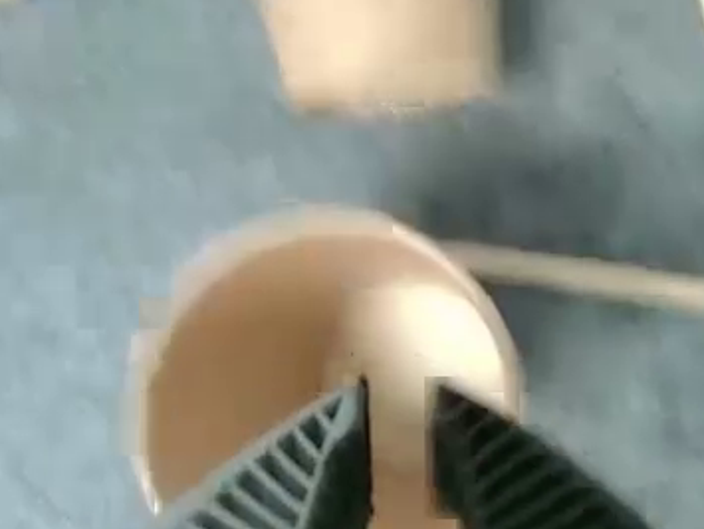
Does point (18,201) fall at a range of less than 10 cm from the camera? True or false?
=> false
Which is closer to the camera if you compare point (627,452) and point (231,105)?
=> point (627,452)
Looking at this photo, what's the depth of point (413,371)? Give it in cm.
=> 23.2
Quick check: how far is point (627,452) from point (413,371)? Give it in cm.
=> 6.0
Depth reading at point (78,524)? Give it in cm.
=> 26.6
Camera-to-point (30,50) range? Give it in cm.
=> 28.9
